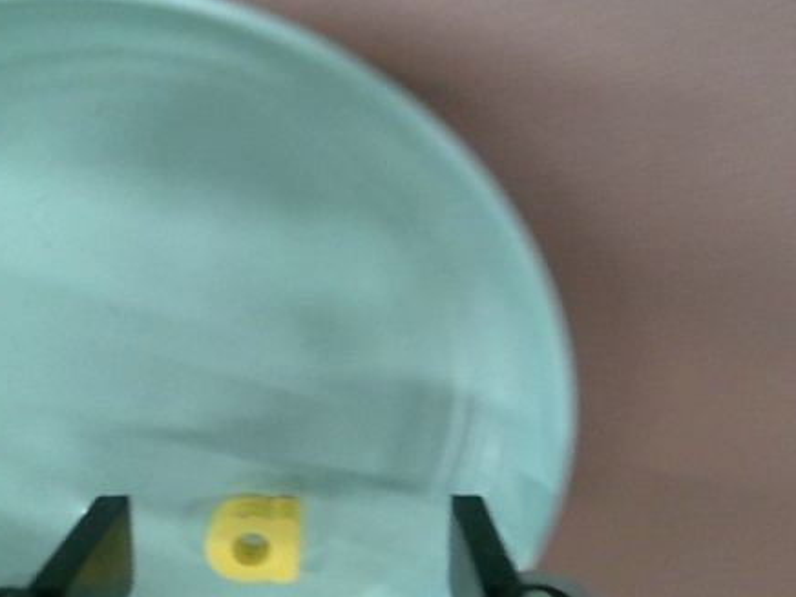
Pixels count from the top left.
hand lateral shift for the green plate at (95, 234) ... Left: 0.044 meters
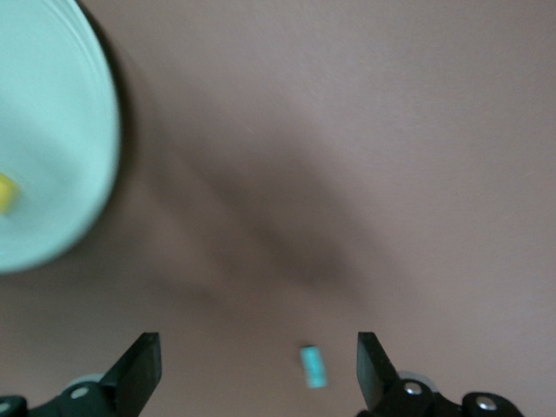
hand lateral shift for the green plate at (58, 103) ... Left: 0.126 meters
